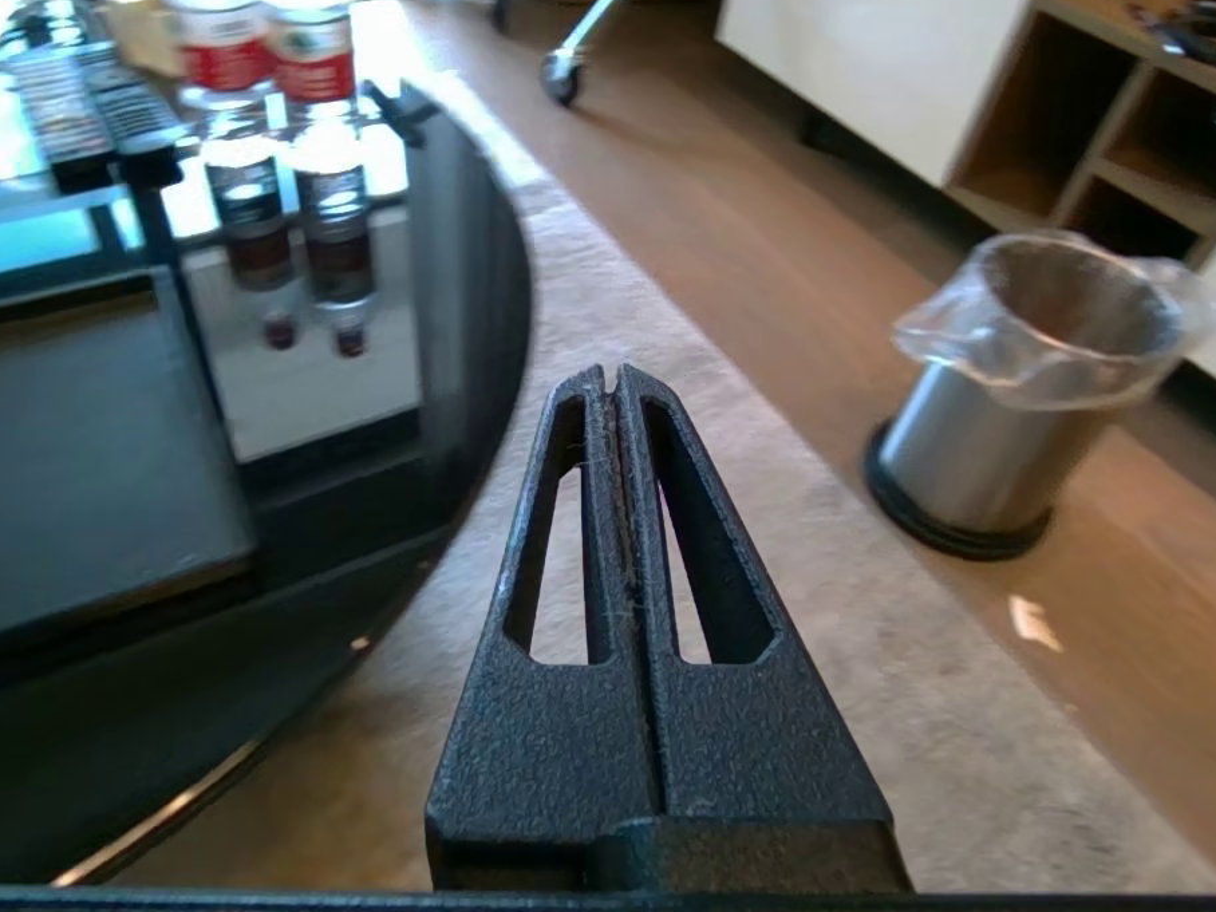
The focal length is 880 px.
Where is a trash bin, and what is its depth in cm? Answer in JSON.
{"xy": [1017, 405], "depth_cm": 77.2}
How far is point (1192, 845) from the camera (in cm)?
79.3
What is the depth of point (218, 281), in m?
0.561
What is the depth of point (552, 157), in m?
1.552
